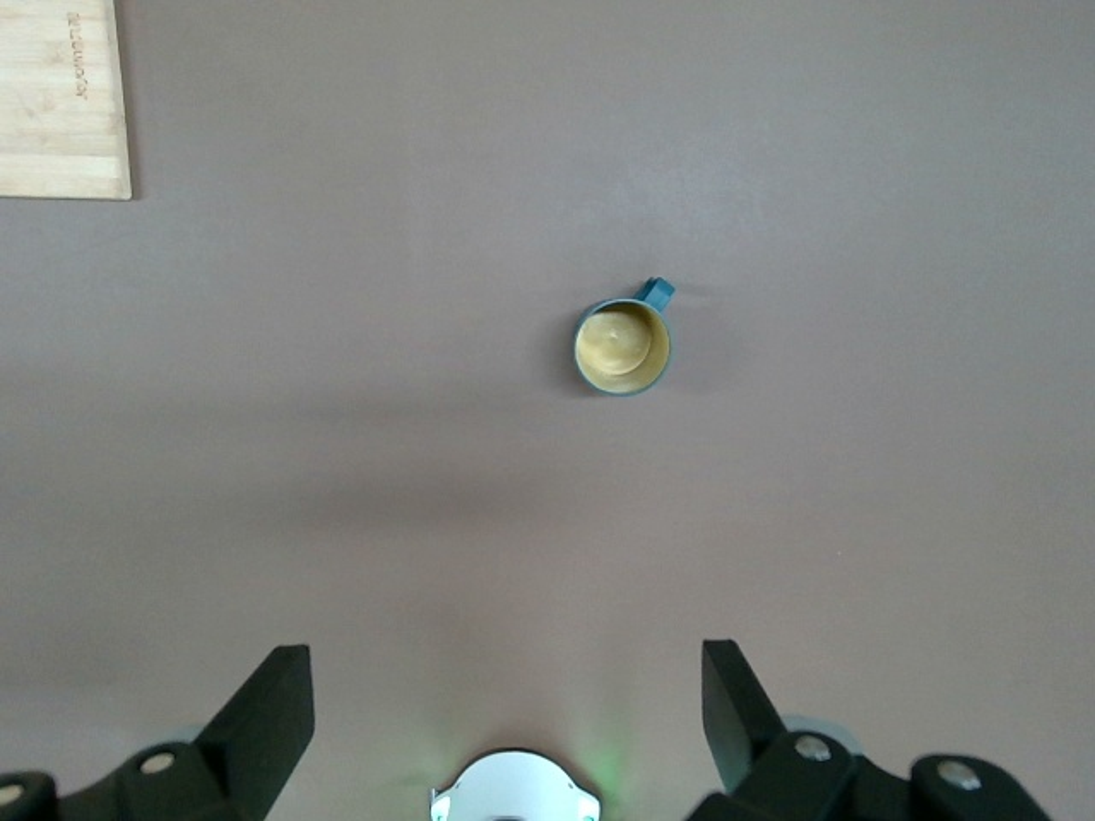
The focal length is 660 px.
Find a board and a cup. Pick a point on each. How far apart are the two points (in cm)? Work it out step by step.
Board: pixel (62, 106), depth ≈ 59.6 cm
Cup: pixel (621, 337), depth ≈ 63.7 cm
Gap across the image ≈ 55.2 cm
Depth gap = 63.7 − 59.6 = 4.1 cm
Total distance = √(gap across the image² + depth gap²) = √(55.2² + 4.1²) = 55.4 cm
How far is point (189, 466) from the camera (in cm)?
67.5
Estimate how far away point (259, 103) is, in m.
0.604
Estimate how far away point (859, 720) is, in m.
0.719
